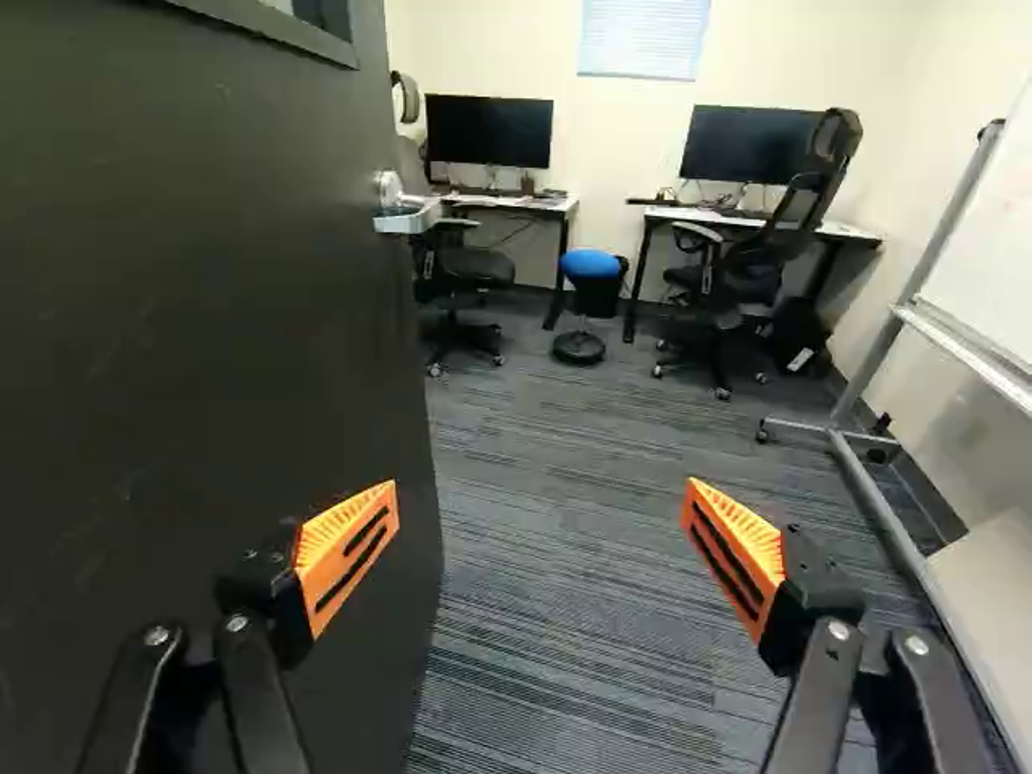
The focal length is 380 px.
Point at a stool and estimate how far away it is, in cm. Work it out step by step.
Location: (597, 273)
Edge pixels: (568, 361), (597, 250)
Size in pixels = √((597 − 568)² + (361 − 250)²) = 115 px
Physical size ≈ 61.6 cm
Distance = focal length × physical size ÷ size in pixels = 380 × 61.6 ÷ 115 = 203.5 cm
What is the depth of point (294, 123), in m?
0.32
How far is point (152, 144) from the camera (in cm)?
19.2
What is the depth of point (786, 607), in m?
0.11
